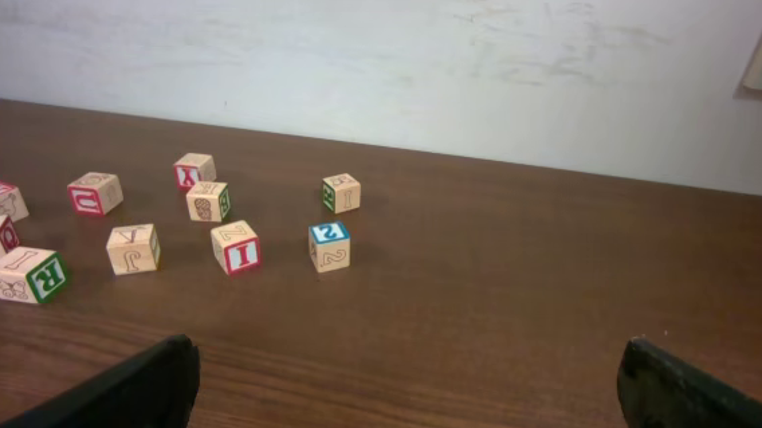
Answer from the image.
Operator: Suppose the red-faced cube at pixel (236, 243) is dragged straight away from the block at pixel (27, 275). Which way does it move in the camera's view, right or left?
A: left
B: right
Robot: B
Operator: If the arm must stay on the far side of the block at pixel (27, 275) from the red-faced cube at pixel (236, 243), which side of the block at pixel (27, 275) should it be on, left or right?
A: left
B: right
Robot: A
